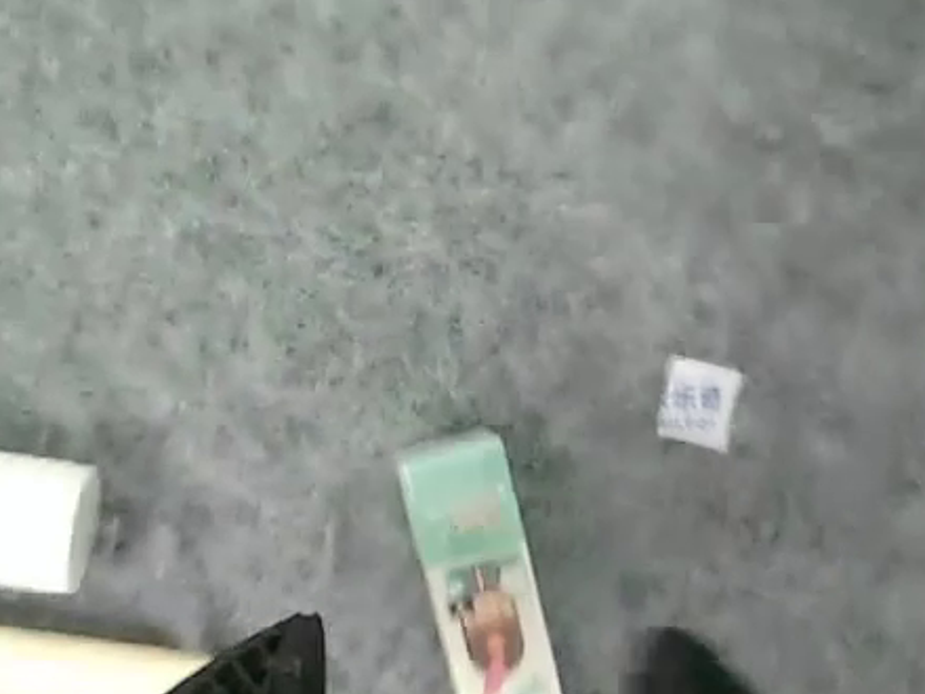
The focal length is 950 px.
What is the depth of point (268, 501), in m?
0.164
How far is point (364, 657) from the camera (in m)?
0.170
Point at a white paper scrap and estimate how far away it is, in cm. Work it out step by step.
Pixel: (696, 402)
Endpoints: (689, 443), (707, 363)
Apparent span = sqrt((707 - 689)**2 + (443 - 363)**2) = 82 px
Real span ~ 1.4 cm
Depth = focal length * real span / apparent span = 950 * 1.4 / 82 = 16.2 cm
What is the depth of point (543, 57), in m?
0.155
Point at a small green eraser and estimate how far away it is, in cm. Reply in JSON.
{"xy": [490, 621], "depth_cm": 16.0}
